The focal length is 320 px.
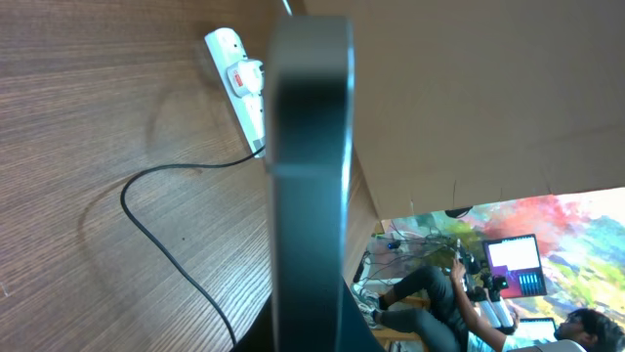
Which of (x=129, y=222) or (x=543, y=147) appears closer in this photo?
(x=129, y=222)

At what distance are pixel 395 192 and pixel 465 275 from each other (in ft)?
5.02

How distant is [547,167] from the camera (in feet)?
2.38

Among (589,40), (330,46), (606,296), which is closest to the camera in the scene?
(330,46)

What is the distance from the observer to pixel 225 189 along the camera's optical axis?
455 mm

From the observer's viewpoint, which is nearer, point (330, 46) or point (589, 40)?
point (330, 46)

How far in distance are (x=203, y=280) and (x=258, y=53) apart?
0.41 metres

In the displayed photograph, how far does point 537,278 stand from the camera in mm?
2136

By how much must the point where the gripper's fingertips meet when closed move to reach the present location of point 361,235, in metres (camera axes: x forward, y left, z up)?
(0.743, -0.129, -0.121)

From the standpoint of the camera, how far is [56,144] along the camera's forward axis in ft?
0.94

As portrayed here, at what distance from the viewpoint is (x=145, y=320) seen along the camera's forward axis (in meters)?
0.33

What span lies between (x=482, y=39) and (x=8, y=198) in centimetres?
80.2

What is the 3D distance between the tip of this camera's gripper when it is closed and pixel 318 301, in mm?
37

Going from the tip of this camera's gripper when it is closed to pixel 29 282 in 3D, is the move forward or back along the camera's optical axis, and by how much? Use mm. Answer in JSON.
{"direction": "forward", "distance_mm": 159}

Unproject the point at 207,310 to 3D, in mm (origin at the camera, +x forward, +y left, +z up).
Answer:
(393, 132, -167)

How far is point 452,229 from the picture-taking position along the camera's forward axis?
2.36m

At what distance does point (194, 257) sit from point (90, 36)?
27.1cm

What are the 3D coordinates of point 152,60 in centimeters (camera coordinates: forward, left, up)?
(39.1, 20.0, 14.5)

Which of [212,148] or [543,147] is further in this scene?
[543,147]

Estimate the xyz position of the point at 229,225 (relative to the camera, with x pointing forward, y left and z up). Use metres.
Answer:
(0.449, 0.120, -0.069)

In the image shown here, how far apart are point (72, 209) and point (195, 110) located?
199 mm

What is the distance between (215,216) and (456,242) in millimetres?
2278

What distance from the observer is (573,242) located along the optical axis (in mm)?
2054

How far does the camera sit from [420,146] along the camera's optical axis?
2.698ft

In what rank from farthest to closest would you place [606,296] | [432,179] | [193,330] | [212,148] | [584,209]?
[606,296] → [584,209] → [432,179] → [212,148] → [193,330]

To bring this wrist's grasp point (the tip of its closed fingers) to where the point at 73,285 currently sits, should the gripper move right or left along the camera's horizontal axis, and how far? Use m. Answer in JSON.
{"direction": "left", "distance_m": 0.213}

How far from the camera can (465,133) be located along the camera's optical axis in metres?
0.77
